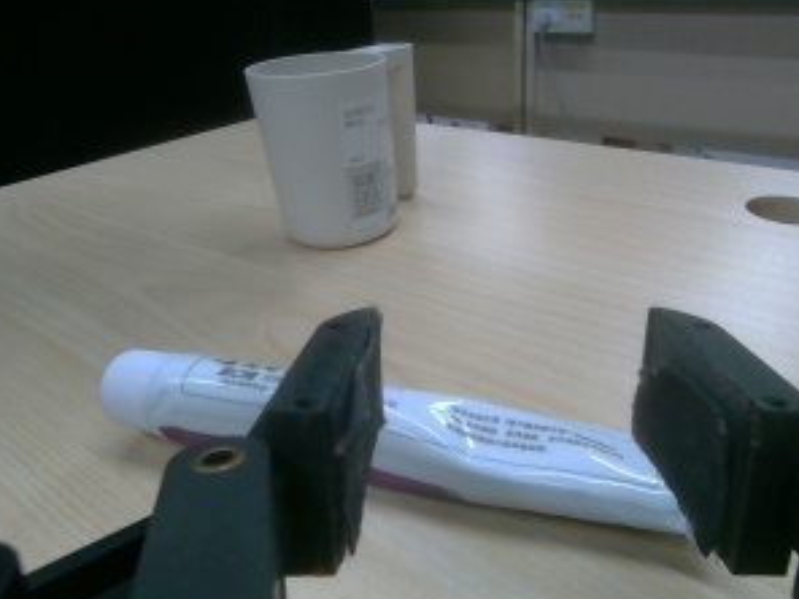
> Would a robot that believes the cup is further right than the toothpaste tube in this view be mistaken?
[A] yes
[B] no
[A]
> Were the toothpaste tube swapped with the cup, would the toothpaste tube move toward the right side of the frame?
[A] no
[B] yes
[A]
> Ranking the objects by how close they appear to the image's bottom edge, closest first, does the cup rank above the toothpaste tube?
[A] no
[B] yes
[A]
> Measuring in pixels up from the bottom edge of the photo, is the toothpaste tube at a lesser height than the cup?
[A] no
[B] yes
[B]
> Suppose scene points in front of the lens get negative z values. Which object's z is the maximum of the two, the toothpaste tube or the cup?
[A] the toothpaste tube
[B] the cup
[A]
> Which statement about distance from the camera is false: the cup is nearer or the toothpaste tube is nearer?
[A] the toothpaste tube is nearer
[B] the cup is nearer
[B]
